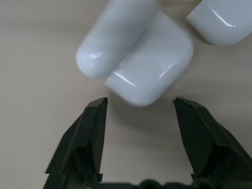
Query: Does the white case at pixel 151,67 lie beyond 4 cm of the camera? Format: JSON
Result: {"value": true}
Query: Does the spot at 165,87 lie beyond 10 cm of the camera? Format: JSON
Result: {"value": false}
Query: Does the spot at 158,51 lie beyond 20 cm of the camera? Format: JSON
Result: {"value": false}
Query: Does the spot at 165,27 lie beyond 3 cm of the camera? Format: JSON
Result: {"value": true}
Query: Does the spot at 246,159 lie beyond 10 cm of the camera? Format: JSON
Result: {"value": false}
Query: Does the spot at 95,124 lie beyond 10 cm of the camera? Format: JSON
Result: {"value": false}
